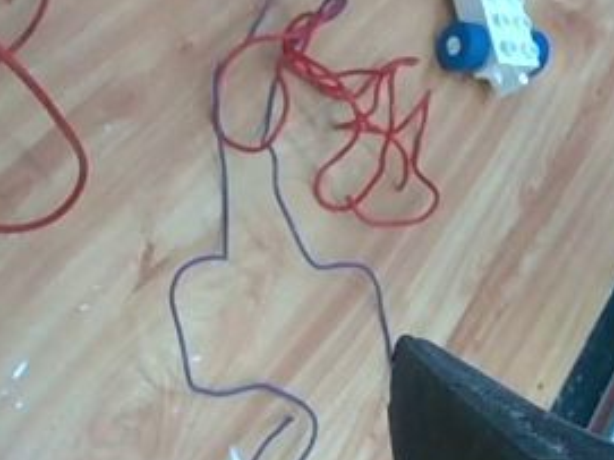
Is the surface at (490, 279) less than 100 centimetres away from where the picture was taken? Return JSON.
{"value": true}
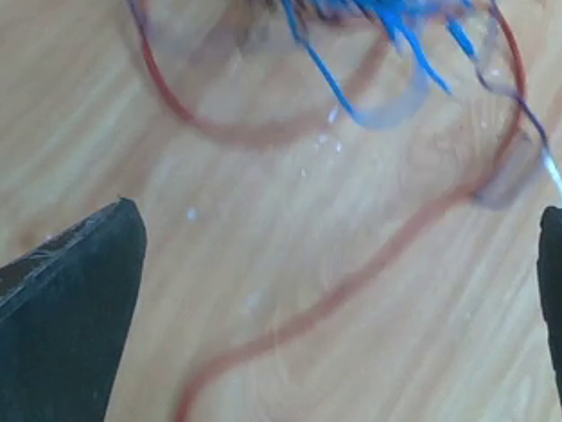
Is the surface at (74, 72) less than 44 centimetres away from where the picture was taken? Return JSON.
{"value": true}
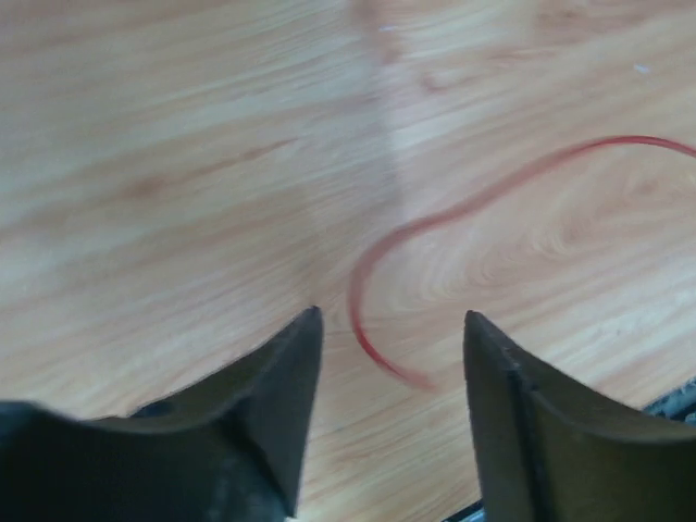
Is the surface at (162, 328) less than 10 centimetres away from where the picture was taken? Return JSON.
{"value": false}
